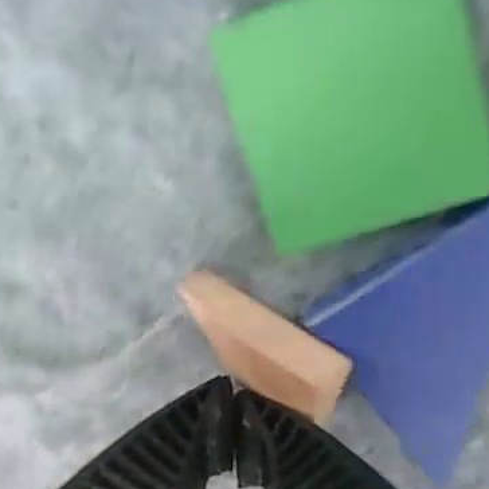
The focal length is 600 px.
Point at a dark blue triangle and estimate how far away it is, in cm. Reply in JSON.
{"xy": [419, 323], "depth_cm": 11.0}
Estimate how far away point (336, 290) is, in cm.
11.3
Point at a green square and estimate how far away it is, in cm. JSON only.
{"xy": [349, 81], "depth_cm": 8.9}
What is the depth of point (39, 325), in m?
0.120
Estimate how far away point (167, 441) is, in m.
0.106
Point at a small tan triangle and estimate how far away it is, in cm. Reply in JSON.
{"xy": [276, 358], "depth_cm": 11.3}
